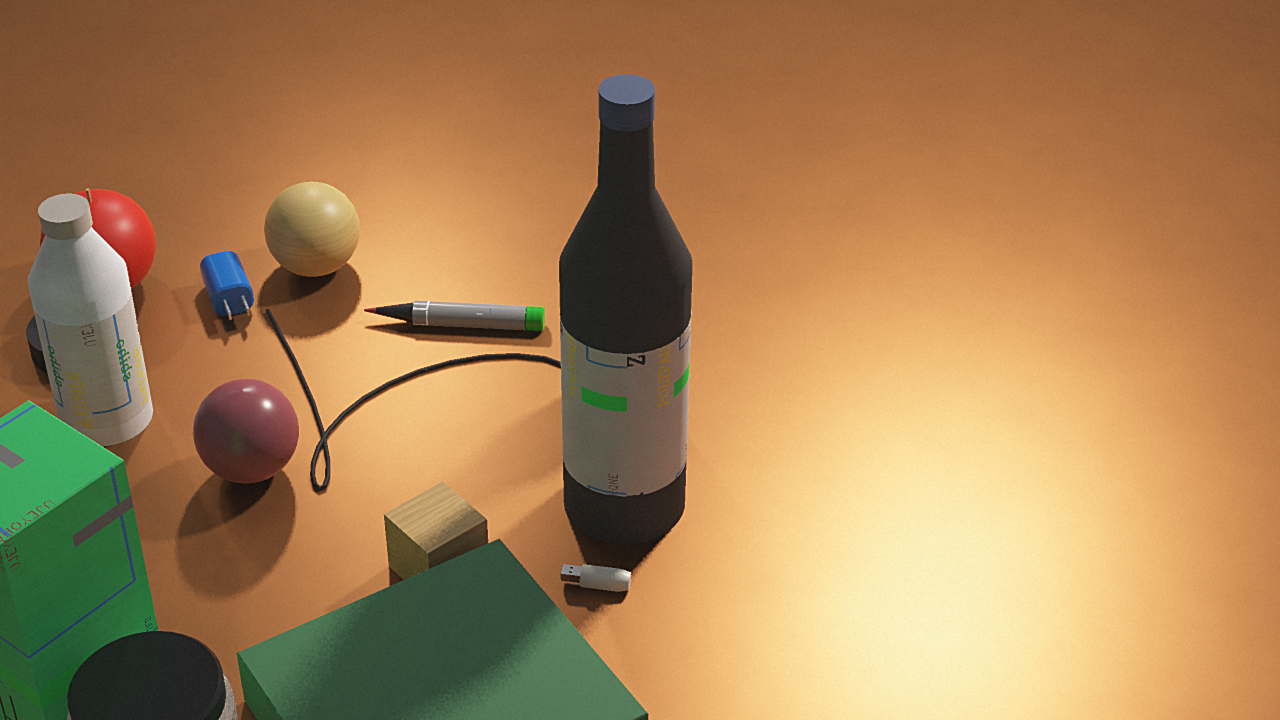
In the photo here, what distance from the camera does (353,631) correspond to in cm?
115.1

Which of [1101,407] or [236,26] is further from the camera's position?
[236,26]

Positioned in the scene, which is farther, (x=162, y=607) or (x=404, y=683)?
(x=162, y=607)

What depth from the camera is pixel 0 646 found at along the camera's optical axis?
101.4 cm

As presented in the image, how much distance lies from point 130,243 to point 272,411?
217mm

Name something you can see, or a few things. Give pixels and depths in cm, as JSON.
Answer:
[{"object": "marker", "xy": [466, 315], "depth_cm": 141.4}]

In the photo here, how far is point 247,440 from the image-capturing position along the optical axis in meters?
1.26

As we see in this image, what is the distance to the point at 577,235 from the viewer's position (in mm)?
1154

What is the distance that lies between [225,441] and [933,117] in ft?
2.17

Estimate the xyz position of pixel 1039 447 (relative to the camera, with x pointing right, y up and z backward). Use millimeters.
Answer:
(258, -56, -1335)

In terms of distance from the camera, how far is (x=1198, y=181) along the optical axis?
157.1 cm

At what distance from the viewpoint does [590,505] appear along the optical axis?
1.25 metres

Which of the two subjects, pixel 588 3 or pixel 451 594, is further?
pixel 588 3

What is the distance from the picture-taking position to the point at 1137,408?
1.36 metres

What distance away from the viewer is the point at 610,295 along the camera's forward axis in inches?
45.06

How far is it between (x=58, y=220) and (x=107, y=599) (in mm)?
302

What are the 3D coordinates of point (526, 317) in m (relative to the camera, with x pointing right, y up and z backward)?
(-0.077, 0.029, -1.412)

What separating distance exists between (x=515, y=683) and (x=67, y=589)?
0.823 feet
